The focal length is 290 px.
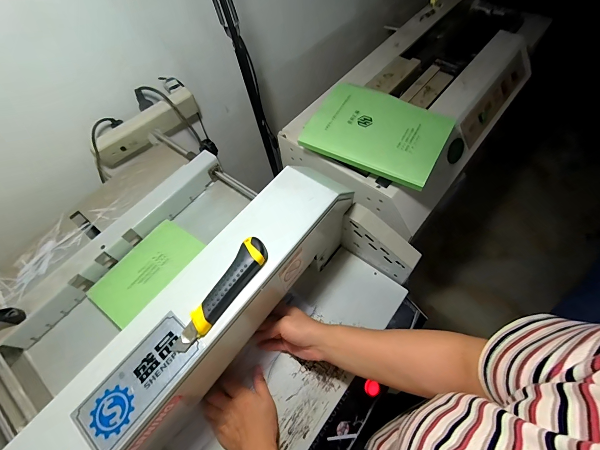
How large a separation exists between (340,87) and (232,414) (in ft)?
2.386

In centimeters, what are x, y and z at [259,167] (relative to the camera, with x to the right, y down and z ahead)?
(-16.7, -23.8, 121.2)

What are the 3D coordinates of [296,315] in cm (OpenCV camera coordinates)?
(-0.5, 14.4, 46.7)

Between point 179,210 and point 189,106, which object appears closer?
point 179,210

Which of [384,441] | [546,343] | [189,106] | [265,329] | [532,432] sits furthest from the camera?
[189,106]

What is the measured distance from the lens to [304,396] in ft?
1.580

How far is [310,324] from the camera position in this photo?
0.443 m

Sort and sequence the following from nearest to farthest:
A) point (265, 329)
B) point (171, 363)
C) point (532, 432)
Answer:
point (532, 432) → point (171, 363) → point (265, 329)

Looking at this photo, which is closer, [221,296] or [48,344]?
[221,296]

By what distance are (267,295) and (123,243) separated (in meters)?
0.332

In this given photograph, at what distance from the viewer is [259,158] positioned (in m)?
1.185

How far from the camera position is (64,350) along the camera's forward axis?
565 mm

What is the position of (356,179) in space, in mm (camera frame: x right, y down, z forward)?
(135, -108, 699)

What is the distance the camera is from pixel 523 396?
224mm

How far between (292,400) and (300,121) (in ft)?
2.062

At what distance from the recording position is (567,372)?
198 millimetres

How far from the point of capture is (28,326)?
1.740ft

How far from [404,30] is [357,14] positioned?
0.326m

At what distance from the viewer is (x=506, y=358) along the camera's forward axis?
26.8 centimetres

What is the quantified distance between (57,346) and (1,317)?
11.3 centimetres

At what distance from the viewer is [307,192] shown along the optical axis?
0.454 meters

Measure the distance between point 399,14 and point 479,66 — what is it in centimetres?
58.8

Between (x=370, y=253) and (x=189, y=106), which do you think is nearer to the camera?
(x=370, y=253)
